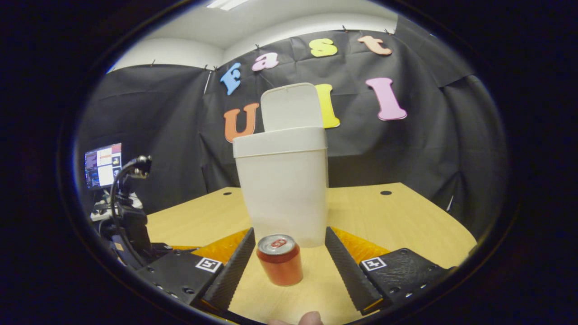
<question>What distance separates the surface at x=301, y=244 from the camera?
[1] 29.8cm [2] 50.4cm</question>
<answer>1</answer>
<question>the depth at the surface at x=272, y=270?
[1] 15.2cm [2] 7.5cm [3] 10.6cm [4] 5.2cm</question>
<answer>1</answer>
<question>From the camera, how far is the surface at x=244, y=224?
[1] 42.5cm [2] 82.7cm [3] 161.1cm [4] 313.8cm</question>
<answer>1</answer>
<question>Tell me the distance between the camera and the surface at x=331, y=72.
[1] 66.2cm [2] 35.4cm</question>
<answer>1</answer>
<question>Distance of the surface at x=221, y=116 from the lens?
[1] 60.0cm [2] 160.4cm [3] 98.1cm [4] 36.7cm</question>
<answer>3</answer>
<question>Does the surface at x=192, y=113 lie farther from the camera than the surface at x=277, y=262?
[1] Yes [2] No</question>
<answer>1</answer>
